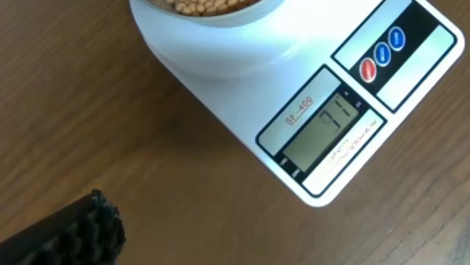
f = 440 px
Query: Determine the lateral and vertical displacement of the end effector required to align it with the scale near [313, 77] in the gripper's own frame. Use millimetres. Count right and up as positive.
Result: (9, -58)
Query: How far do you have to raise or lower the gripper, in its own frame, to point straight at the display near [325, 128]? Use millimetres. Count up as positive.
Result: -85
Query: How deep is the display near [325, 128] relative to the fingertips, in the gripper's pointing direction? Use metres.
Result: 0.165
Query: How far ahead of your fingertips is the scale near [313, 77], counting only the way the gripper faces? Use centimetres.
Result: 18.4
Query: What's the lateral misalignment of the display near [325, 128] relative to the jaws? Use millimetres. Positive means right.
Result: 16
